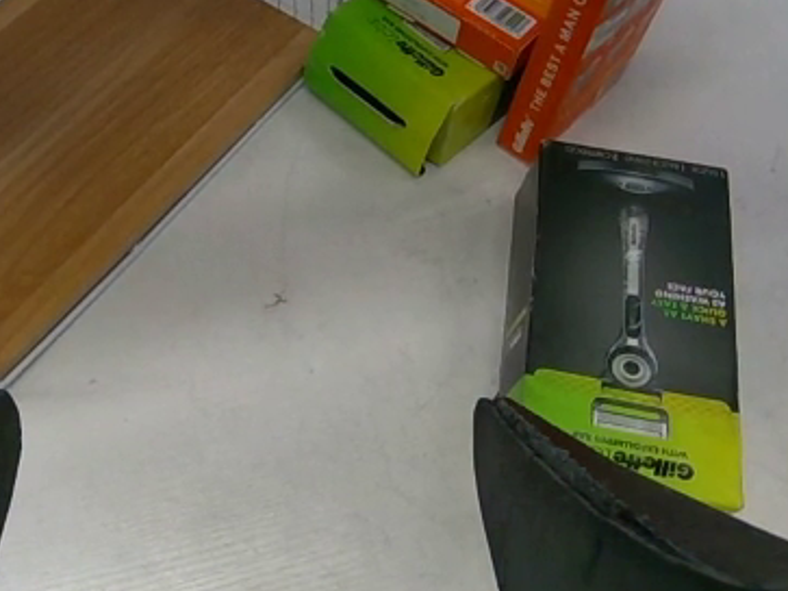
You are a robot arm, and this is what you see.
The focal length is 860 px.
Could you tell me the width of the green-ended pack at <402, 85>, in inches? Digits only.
2.6
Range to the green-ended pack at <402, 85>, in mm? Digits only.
470
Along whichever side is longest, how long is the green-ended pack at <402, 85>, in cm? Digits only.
10.8
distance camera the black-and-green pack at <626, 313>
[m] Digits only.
0.399
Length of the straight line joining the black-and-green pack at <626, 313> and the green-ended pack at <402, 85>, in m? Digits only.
0.172
